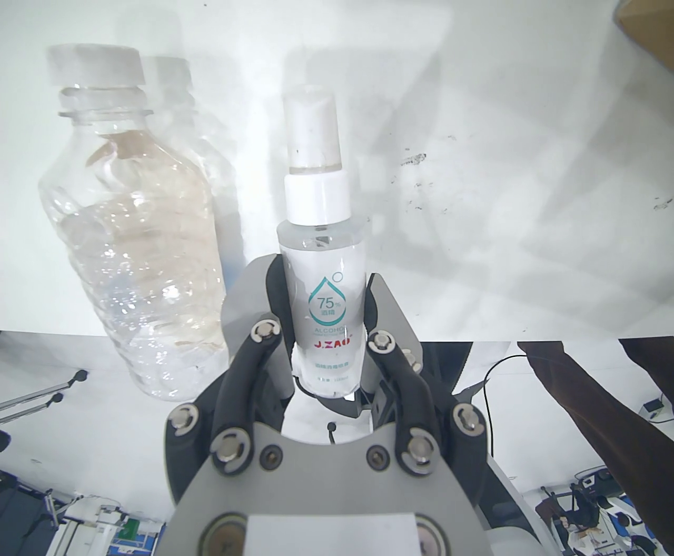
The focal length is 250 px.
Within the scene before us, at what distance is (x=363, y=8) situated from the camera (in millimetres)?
94

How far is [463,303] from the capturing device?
194 millimetres

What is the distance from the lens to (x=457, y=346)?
26.36 inches

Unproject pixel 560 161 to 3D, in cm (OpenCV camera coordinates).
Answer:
(12.7, -6.5, 12.9)

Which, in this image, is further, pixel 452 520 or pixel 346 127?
pixel 346 127

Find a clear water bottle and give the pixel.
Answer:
[131, 236]

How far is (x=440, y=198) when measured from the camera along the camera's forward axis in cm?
14.3

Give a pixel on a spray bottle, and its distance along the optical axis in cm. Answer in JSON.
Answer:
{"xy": [320, 247], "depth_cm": 10.3}

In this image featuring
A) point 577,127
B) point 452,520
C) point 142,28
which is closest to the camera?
point 452,520

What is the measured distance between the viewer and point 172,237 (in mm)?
117

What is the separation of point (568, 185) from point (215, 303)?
21.8 cm

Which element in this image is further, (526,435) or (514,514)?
(526,435)

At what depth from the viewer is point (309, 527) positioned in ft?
0.15

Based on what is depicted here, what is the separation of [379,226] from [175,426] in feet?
0.45

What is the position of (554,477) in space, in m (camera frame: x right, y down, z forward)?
(2.964, 2.585, 2.968)

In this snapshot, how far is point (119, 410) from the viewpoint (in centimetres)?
148.8

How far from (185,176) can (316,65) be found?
7.8 cm

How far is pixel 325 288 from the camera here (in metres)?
0.11

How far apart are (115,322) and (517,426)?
8.396 ft
